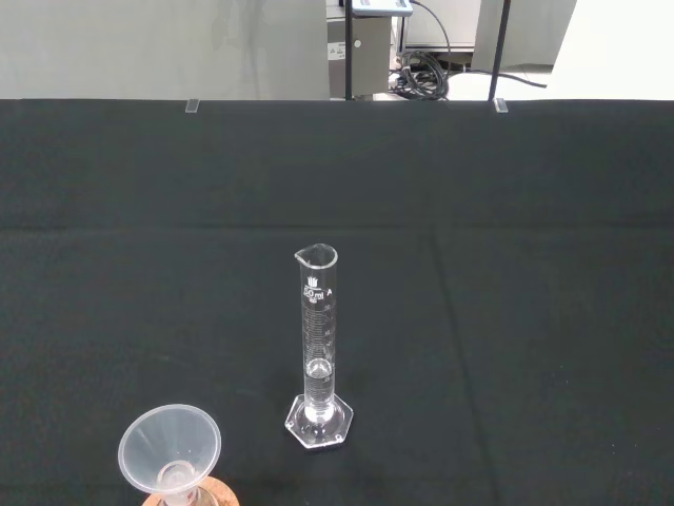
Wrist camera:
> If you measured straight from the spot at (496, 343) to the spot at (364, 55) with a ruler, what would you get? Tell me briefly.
The spot at (364, 55) lies at a distance from the spot at (496, 343) of about 173.9 centimetres.
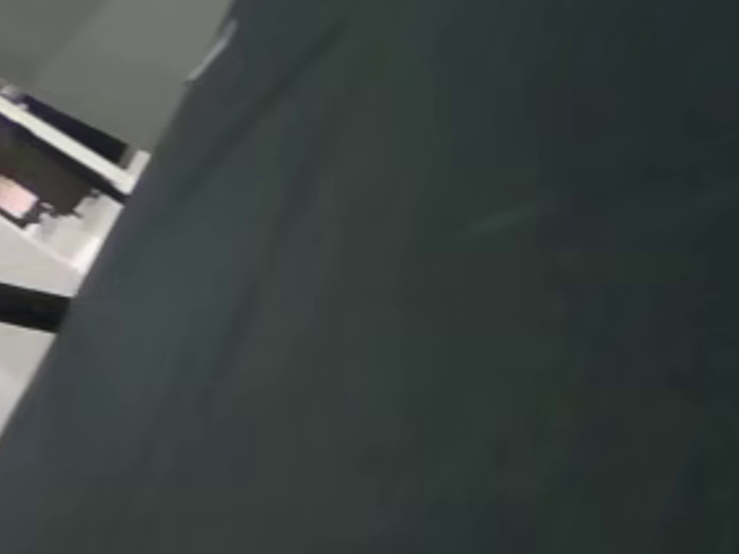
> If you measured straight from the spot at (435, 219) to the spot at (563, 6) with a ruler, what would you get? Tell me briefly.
The spot at (563, 6) lies at a distance from the spot at (435, 219) of about 5.8 centimetres.
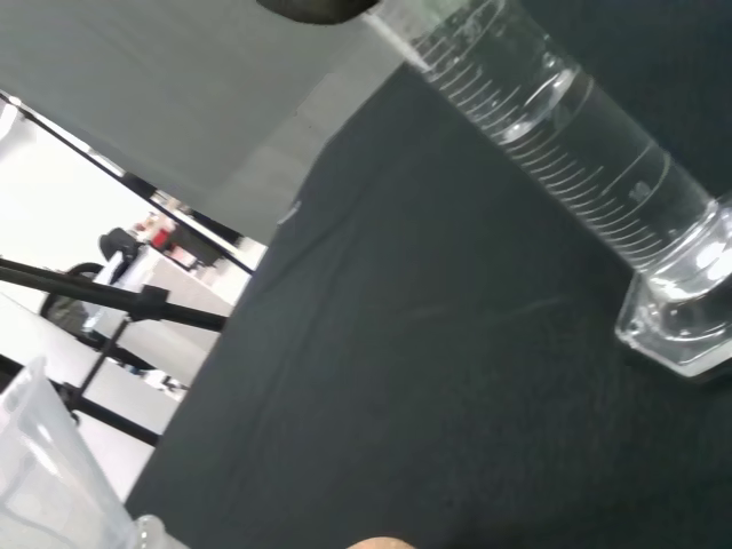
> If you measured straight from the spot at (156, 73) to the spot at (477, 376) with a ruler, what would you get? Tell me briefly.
The spot at (477, 376) lies at a distance from the spot at (156, 73) of about 178.6 centimetres.
